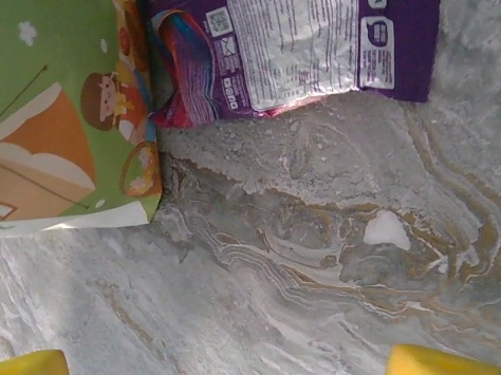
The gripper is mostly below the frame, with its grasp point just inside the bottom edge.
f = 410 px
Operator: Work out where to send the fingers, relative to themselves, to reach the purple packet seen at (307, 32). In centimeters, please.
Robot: right: 3.8; up: 6.6; forward: 13.6
